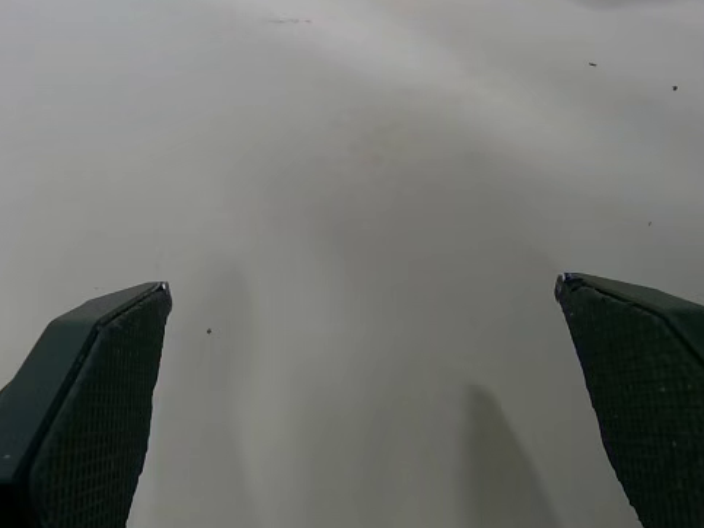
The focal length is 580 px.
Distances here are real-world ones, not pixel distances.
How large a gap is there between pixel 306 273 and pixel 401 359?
1.32 inches

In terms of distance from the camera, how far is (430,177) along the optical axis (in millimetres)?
173

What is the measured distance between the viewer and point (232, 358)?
5.09 inches

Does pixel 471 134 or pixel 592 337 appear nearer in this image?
pixel 592 337

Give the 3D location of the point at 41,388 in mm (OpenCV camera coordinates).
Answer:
(-35, 14, 62)

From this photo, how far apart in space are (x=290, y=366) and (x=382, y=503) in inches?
1.40

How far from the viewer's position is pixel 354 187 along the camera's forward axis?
169mm

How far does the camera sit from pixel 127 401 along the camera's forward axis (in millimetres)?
78

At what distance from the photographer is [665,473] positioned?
0.074 metres

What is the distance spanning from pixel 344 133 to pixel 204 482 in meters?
0.117

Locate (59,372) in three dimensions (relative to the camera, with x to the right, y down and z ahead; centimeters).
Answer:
(-3.4, 1.3, 6.4)

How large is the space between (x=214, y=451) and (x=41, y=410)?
0.197 feet

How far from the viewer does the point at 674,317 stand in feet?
0.248

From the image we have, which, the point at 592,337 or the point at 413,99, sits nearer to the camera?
the point at 592,337

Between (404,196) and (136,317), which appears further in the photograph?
(404,196)

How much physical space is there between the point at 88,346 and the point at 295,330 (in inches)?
2.71

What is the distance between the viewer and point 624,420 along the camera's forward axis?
0.084 meters

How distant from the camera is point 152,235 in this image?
0.507 feet

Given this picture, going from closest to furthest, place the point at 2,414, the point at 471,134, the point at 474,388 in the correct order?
the point at 2,414 → the point at 474,388 → the point at 471,134

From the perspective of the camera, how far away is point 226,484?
110mm

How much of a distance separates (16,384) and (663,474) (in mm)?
80

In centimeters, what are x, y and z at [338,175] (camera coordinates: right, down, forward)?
(-0.4, -2.6, 17.3)

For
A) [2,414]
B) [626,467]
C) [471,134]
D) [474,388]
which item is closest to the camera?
[2,414]
